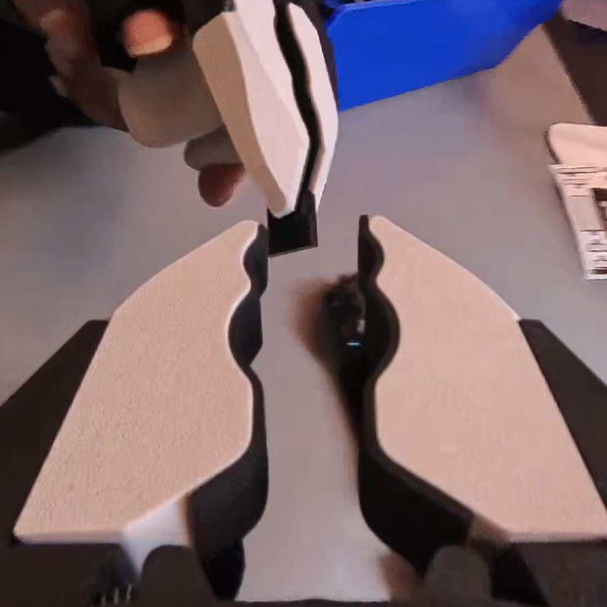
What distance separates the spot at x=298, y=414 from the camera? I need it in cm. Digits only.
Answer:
26.5
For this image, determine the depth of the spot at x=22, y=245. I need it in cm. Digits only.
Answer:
25.3
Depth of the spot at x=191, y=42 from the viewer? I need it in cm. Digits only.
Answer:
16.2
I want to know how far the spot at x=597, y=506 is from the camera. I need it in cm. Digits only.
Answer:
6.7
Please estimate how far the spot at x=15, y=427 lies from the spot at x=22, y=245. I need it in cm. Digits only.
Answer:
20.1
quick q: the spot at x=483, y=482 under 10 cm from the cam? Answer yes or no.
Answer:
yes
